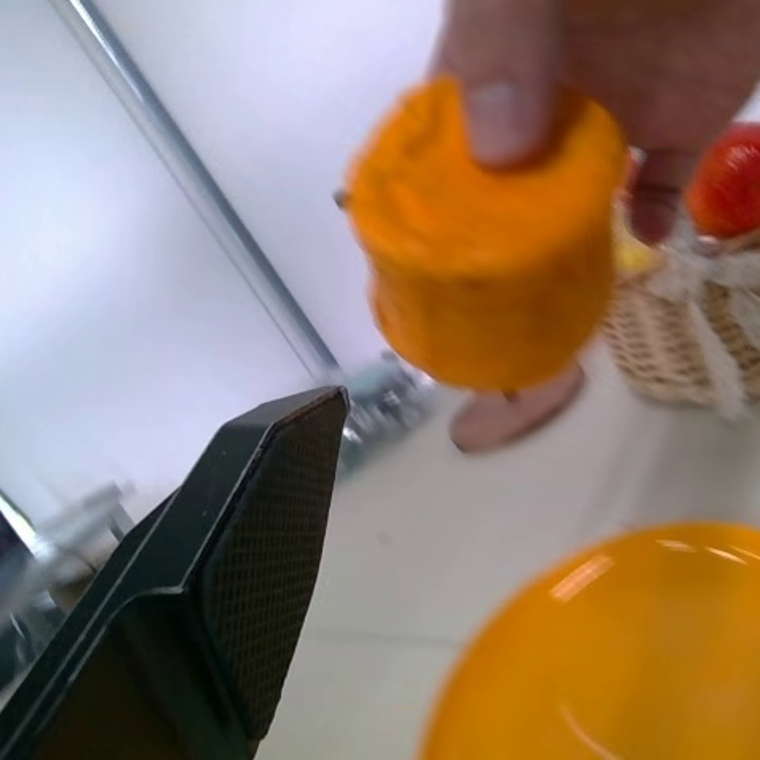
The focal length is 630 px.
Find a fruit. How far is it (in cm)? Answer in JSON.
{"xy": [490, 261], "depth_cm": 12.0}
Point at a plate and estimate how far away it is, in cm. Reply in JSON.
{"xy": [580, 655], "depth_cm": 28.6}
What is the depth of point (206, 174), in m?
0.890
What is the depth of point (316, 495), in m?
0.086
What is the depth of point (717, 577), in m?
0.279
